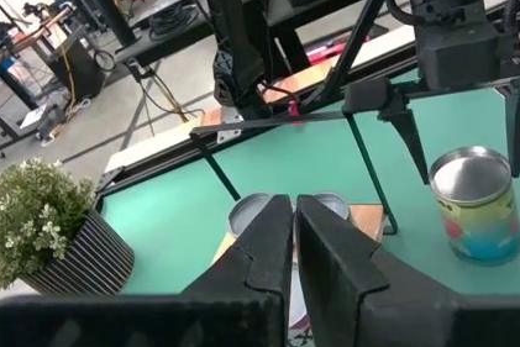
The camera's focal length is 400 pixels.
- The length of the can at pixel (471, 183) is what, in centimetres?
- 11.5 centimetres
